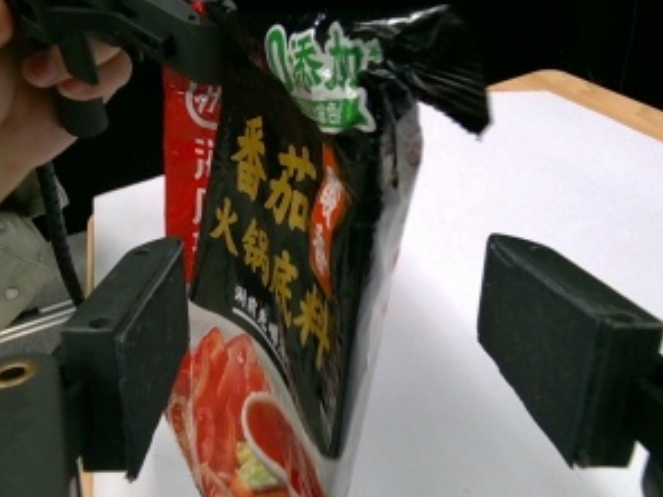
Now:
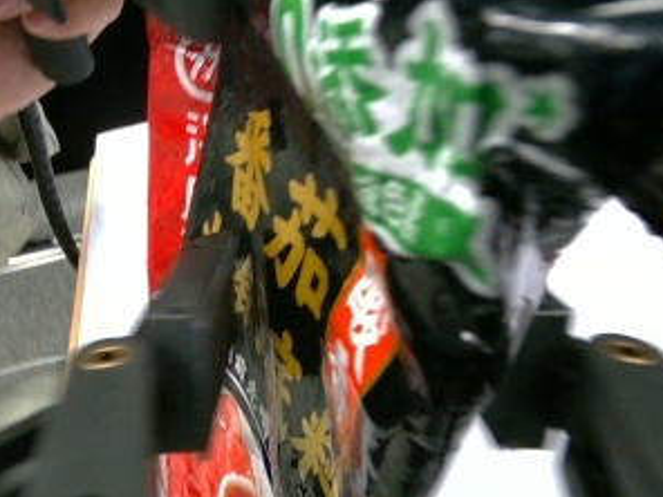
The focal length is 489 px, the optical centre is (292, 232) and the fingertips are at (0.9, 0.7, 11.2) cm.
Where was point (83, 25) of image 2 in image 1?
[102, 89]
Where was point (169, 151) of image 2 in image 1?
[181, 171]
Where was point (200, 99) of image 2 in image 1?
[206, 127]
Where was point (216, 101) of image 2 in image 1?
[221, 122]
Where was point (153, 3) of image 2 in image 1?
[173, 61]
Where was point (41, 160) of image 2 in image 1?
[55, 213]
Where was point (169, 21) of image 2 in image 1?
[184, 72]
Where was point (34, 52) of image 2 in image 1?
[60, 114]
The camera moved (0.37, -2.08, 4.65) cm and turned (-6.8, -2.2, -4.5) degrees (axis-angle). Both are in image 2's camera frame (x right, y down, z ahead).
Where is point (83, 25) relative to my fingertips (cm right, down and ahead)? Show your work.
Match in image 1: (102, 89)
Lens distortion: small
Corrected for the turn = (102, 89) rotated by (6.8, 2.2, 4.5) degrees = (130, 11)
Disparity in x = 130 - 83 = 47 px
Pixels from centre = 130 - 292 = -162 px
Depth = (focal length * move right - pixels from centre * move ahead) / disparity = (489 * 0.37 - (-162) * 4.65) / 47 = (180.93 - (-753.3)) / 47 = 934.23 / 47 = 19.9 cm
Right of the camera = (x - centre x) * depth / focal length = (83 - 292) * 19.9 / 489 = -8.5 cm
Down from the camera = (y - centre y) * depth / focal length = (25 - 232) * 19.9 / 489 = -8.4 cm
Offset = (right, down, depth) - fingertips = (-8.5, -8.4, 19.9) - (0.9, 0.7, 11.2) = (-9.4, -9.1, 8.7) cm
Would the fingertips close on that exact spot? no
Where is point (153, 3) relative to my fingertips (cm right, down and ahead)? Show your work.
Match in image 1: (173, 61)
Lens distortion: small
Corrected for the turn = (173, 61) rotated by (6.8, 2.2, 4.5) degrees = (204, -14)
Disparity in x = 204 - 153 = 51 px
Pixels from centre = 204 - 292 = -88 px
Depth = (focal length * move right - pixels from centre * move ahead) / disparity = (489 * 0.37 - (-88) * 4.65) / 51 = (180.93 - (-409.2)) / 51 = 590.13 / 51 = 11.6 cm
Right of the camera = (x - centre x) * depth / focal length = (153 - 292) * 11.6 / 489 = -3.3 cm
Down from the camera = (y - centre y) * depth / focal length = (3 - 232) * 11.6 / 489 = -5.4 cm
Offset = (right, down, depth) - fingertips = (-3.3, -5.4, 11.6) - (0.9, 0.7, 11.2) = (-4.2, -6.1, 0.4) cm
Would the fingertips close on that exact spot? no
